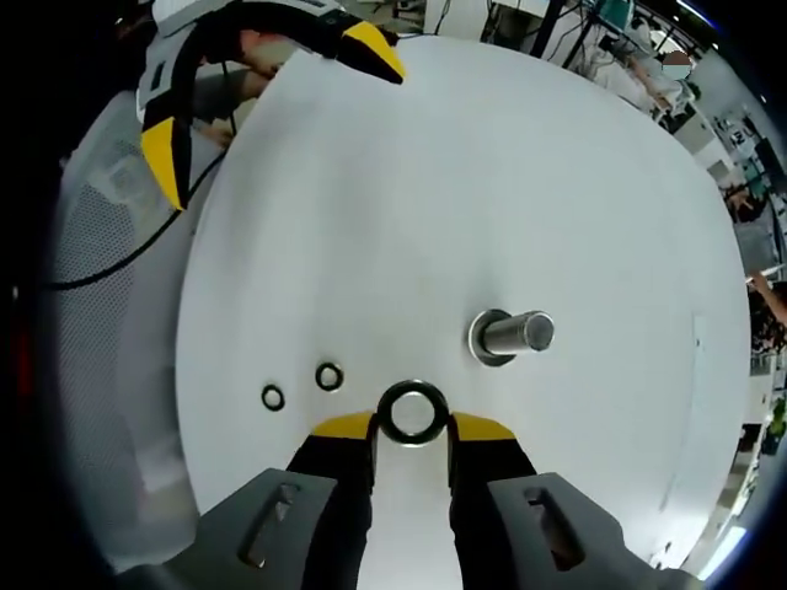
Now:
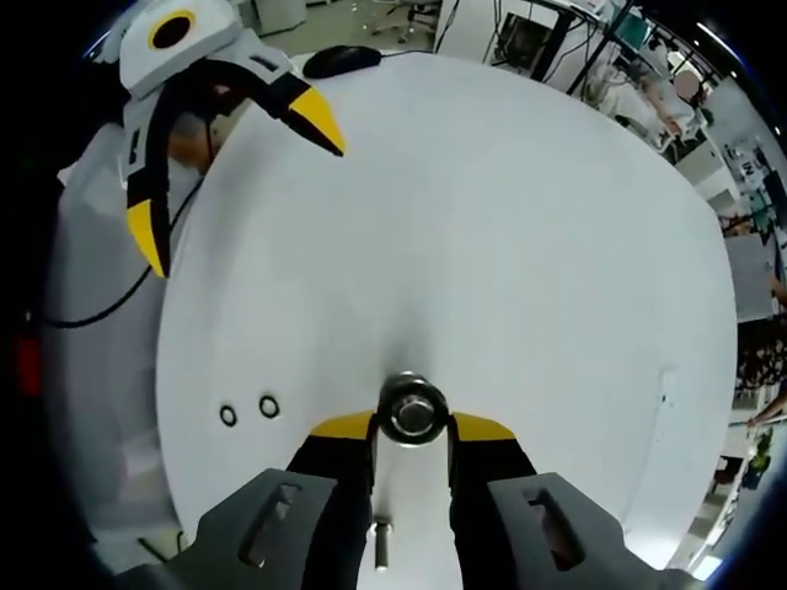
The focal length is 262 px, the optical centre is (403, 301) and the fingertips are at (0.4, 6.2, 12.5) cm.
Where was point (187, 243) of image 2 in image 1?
[211, 210]
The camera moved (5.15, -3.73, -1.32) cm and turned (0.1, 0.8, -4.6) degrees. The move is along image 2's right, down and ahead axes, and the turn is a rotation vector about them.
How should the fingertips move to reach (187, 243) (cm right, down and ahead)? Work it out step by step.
Same point in image 1: (211, 210)
Lens distortion: too large to triangulate
Depth by eye: about 19.0 cm
Right of the camera: about -21.5 cm
Down from the camera: about -5.7 cm
From the fingertips = (right, down, depth) - fingertips = (-21.5, -5.7, 19.0) - (0.4, 6.2, 12.5) = (-21.9, -11.9, 6.5) cm
Between the fingers? no
